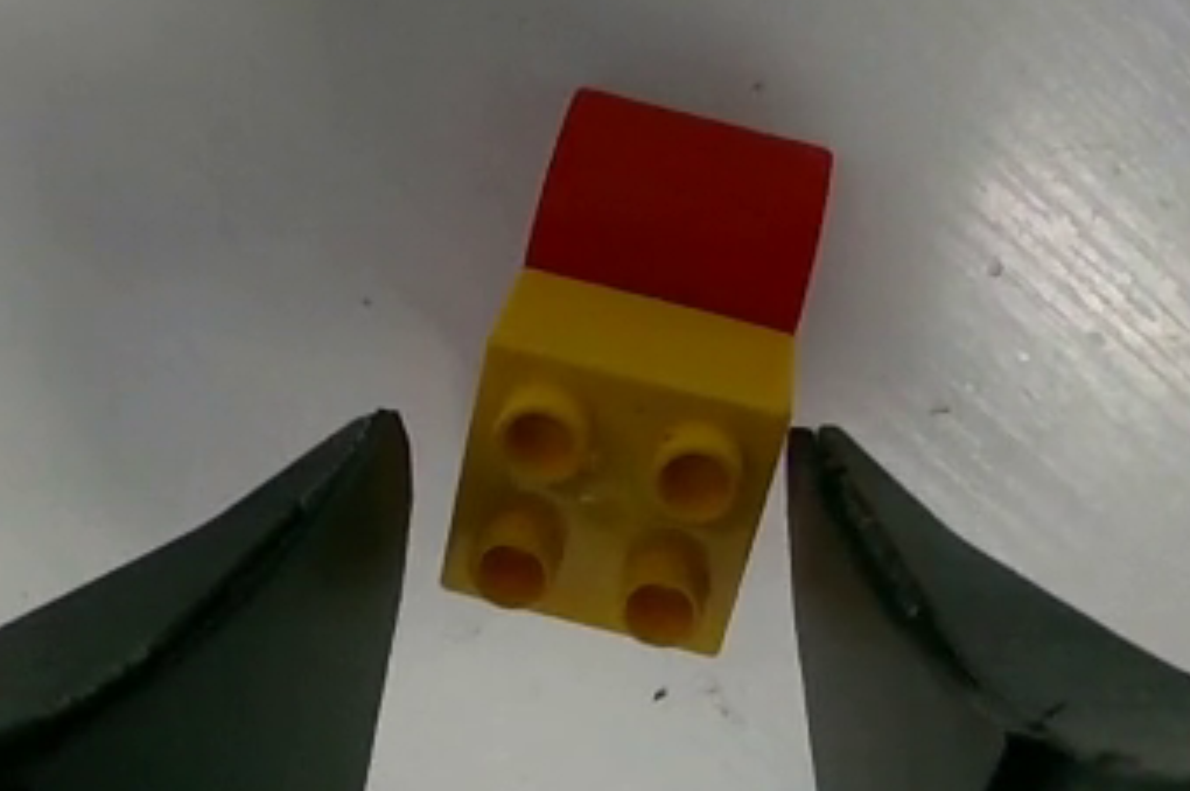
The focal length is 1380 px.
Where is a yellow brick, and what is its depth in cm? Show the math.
Pixel: (628, 435)
Opposite edges: (579, 621), (659, 301)
Size in pixels = √((659 − 579)² + (621 − 301)²) = 330 px
Real size ≈ 3.3 cm
Distance from the camera = focal length × real size ÷ size in pixels = 1380 × 3.3 ÷ 330 = 13.8 cm
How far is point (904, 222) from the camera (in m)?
0.17
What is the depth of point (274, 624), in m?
0.10
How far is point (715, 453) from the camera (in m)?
0.13
